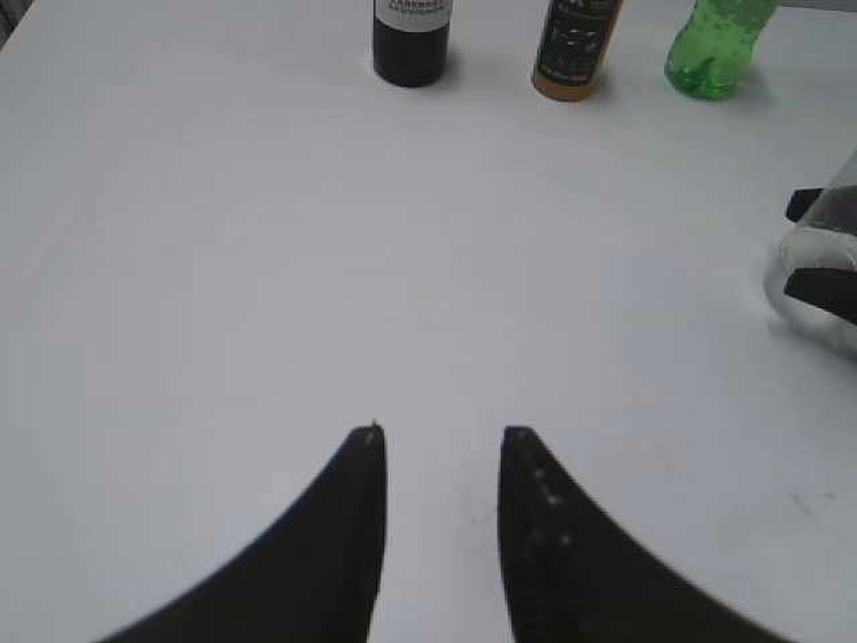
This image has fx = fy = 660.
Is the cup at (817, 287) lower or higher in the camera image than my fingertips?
Higher.
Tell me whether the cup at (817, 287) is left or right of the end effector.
Right.
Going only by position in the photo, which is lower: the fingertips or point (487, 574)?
Point (487, 574).
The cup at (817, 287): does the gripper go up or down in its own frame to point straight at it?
Down.
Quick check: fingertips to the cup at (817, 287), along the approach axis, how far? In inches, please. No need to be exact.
Roughly 10 inches.
